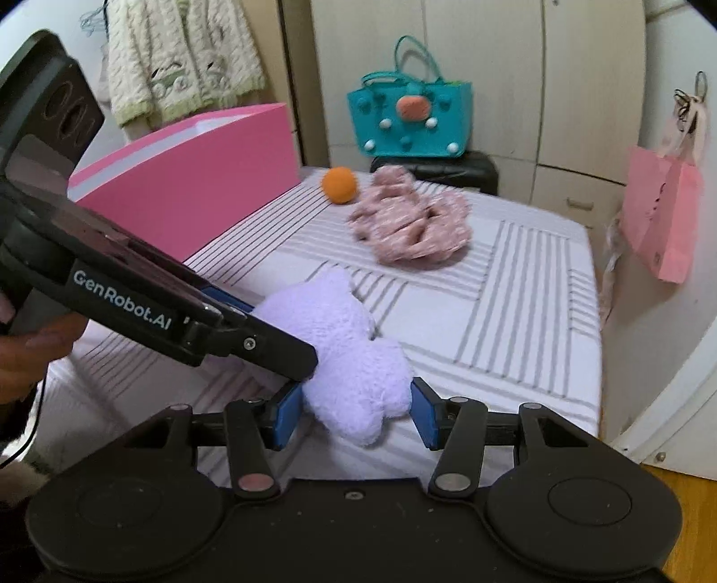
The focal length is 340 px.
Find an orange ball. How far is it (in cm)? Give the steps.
Position in the image: (339, 185)
Opposite edges: (321, 189), (358, 182)
Size in pixels = √((358 − 321)² + (189 − 182)²) = 38 px
Real size ≈ 4.0 cm
Distance = focal length × real size ÷ size in pixels = 340 × 4.0 ÷ 38 = 35.8 cm
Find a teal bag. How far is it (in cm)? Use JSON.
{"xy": [410, 121], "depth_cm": 75.6}
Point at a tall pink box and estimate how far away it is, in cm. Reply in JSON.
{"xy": [193, 180], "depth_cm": 27.4}
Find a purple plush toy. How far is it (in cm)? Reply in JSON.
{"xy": [345, 350], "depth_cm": 14.3}
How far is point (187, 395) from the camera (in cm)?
18.3
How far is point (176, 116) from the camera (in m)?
0.810
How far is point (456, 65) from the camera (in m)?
0.746
